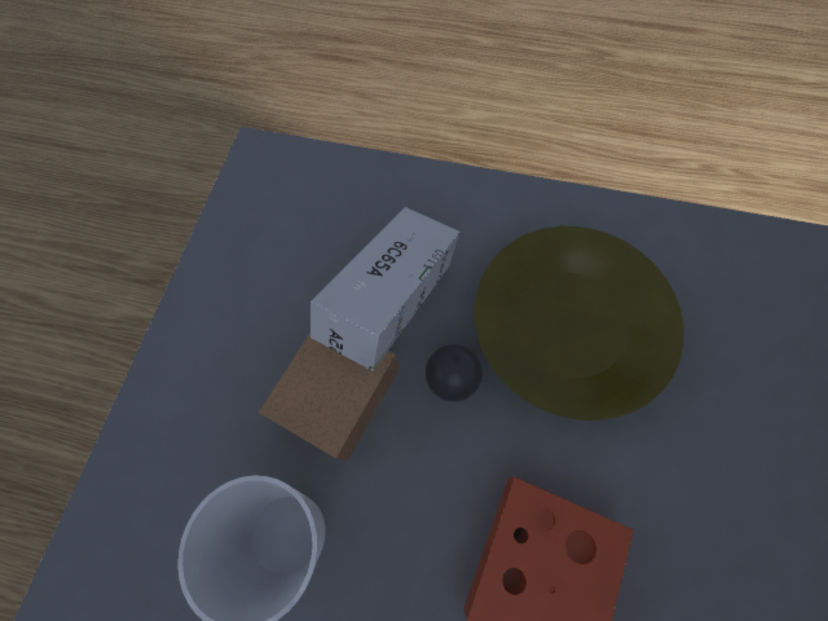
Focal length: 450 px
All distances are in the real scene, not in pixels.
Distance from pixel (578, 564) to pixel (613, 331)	19 cm
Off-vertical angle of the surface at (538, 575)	90 degrees
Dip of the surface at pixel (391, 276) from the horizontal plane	24 degrees
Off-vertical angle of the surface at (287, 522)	90 degrees
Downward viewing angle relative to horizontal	69 degrees
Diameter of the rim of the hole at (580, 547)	2 cm
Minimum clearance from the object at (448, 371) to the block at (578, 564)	7 cm
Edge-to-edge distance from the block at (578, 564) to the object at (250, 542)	11 cm
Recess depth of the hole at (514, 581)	2 cm
